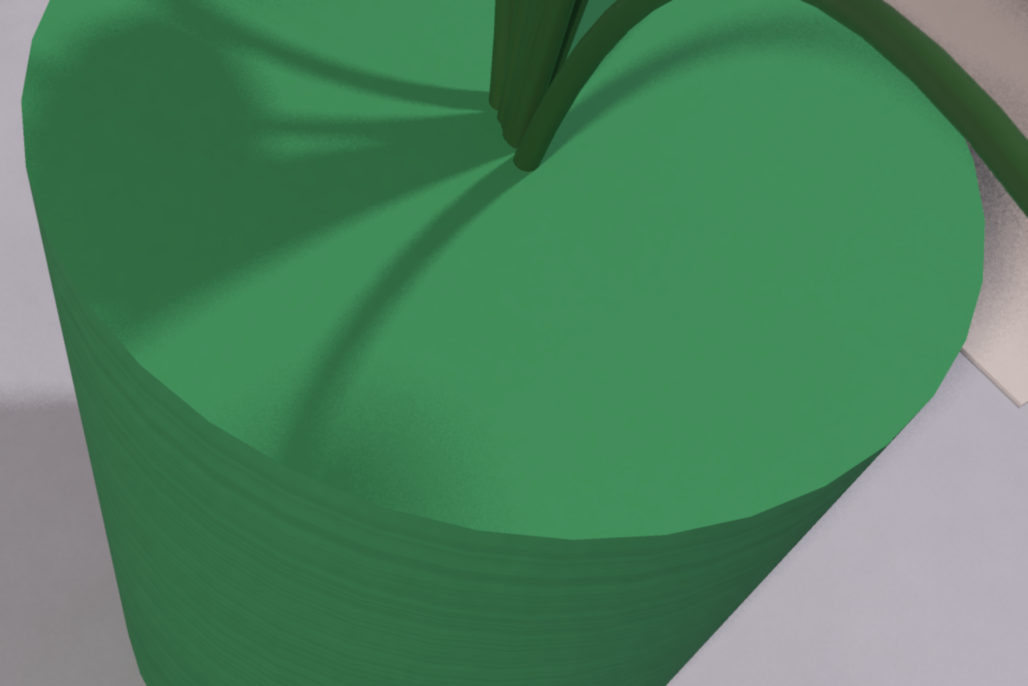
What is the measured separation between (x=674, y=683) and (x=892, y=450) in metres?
0.080

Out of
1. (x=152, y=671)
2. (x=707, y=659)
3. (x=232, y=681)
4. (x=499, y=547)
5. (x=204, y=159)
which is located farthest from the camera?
(x=707, y=659)

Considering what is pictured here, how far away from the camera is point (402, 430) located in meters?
0.295

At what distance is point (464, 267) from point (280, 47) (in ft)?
0.156

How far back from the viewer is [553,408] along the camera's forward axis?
0.302 m

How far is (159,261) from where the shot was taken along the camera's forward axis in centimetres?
30.5

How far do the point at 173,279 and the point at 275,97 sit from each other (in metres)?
0.038

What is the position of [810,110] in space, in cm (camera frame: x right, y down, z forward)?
(4.6, -3.6, 34.8)

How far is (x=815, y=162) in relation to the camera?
0.341 metres

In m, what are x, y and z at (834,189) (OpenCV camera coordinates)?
(0.048, -0.023, 0.338)

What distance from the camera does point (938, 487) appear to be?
1.555 feet

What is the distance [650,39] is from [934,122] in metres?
0.046

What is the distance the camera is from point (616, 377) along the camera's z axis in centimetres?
30.7

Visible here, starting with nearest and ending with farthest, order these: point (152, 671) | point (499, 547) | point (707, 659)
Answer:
point (499, 547) → point (152, 671) → point (707, 659)

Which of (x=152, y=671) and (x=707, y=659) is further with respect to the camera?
(x=707, y=659)

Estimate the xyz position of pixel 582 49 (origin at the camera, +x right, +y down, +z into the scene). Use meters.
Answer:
(0.009, -0.038, 0.295)

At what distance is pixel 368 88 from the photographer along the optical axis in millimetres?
333

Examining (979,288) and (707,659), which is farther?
(707,659)

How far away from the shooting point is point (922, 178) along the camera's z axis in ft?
1.125

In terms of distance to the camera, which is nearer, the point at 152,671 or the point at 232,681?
the point at 232,681

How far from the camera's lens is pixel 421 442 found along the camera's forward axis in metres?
0.294

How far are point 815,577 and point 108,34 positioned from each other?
19.5 cm
